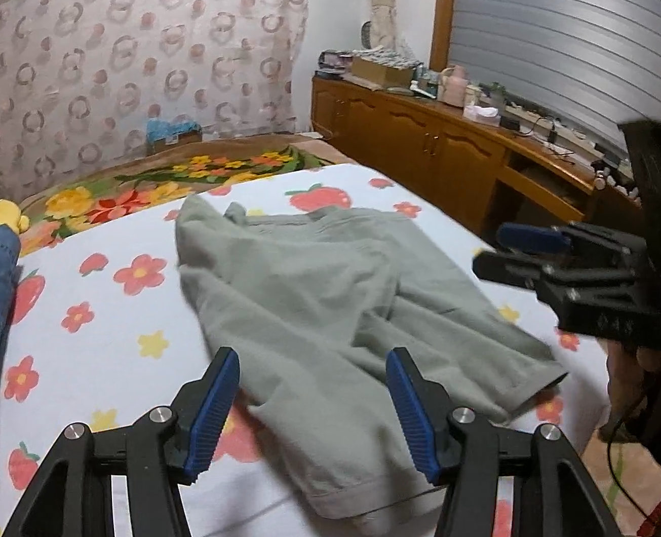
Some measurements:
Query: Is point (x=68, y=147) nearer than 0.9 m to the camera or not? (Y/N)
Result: N
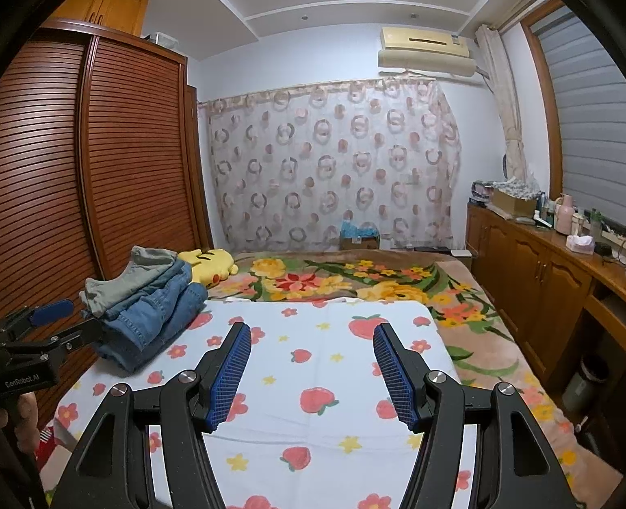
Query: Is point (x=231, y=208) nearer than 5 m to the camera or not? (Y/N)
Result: Y
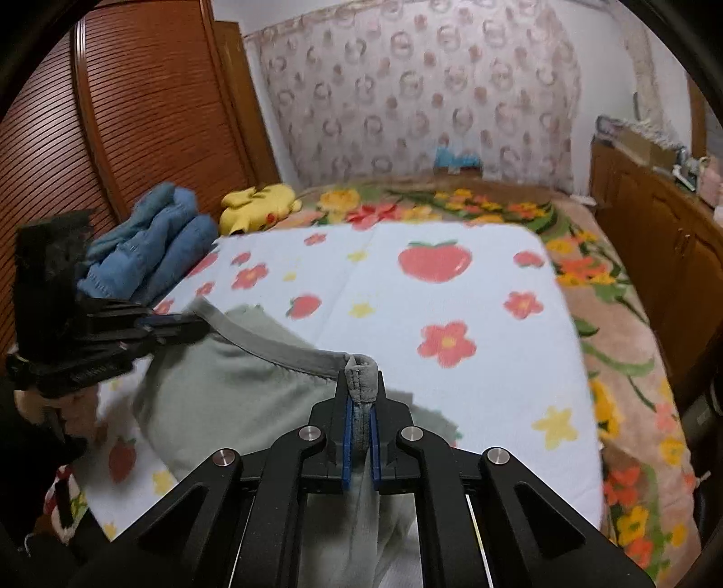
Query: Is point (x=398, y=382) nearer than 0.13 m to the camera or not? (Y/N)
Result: N
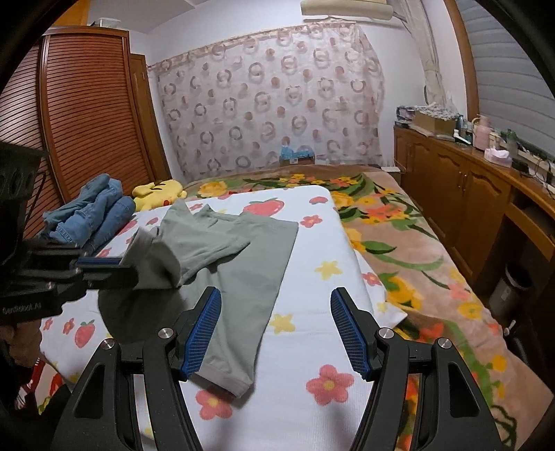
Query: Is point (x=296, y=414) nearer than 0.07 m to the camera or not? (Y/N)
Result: N
